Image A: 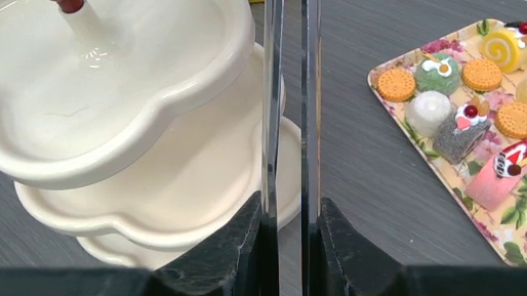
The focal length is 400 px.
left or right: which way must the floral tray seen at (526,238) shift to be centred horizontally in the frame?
Left.
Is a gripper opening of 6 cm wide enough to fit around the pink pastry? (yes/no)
Yes.
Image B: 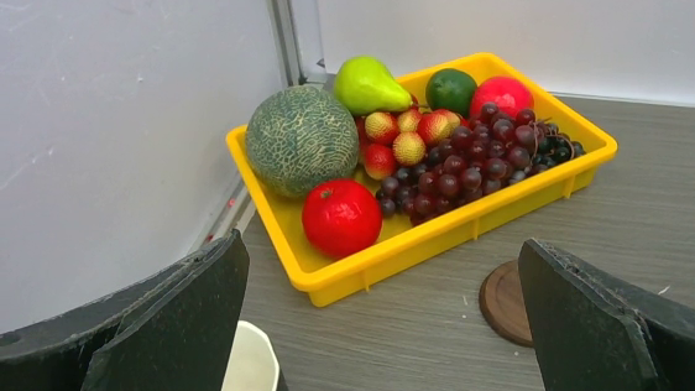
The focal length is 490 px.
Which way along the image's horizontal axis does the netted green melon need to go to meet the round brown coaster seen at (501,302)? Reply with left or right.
Right.
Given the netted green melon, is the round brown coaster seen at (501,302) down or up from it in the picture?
Down.
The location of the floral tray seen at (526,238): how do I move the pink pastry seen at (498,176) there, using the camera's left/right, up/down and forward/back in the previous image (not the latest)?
Right: 3.8 cm, down: 6.4 cm, forward: 1.8 cm.
